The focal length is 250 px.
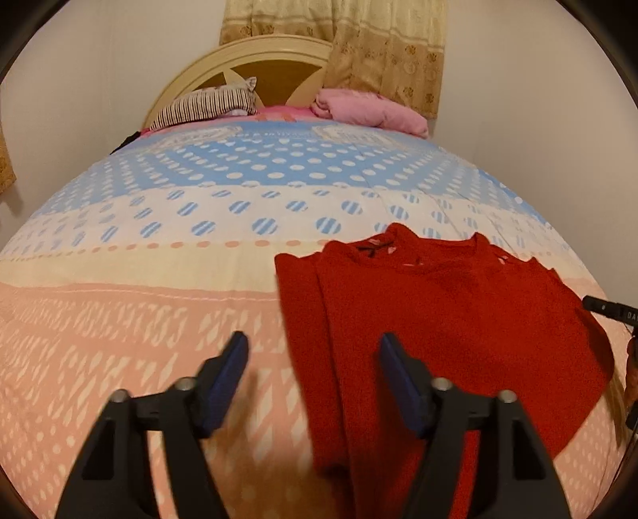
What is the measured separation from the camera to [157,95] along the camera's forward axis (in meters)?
1.074

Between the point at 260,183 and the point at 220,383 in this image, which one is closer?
the point at 220,383

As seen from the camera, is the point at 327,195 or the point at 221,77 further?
the point at 221,77

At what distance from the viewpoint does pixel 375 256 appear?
0.238 m

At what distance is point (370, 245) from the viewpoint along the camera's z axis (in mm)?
246

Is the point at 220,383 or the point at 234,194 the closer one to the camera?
the point at 220,383

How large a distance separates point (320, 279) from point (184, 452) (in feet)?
0.479

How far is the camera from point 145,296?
0.180m

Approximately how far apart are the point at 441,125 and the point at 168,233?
1946 millimetres

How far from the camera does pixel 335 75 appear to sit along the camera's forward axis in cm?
113.0

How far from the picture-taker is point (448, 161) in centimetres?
67.6

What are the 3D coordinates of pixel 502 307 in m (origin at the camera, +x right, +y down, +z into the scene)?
(0.190, 0.035, 0.187)

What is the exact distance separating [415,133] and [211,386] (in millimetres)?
1309

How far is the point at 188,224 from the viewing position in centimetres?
26.3

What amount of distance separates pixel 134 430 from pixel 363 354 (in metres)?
0.120

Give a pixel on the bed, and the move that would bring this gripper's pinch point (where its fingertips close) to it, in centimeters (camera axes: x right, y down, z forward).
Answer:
[160,320], offset (-12.2, 0.4, 3.6)

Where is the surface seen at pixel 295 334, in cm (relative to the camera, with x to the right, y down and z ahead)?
(-1.1, 4.0, 15.5)

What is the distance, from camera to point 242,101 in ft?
3.436
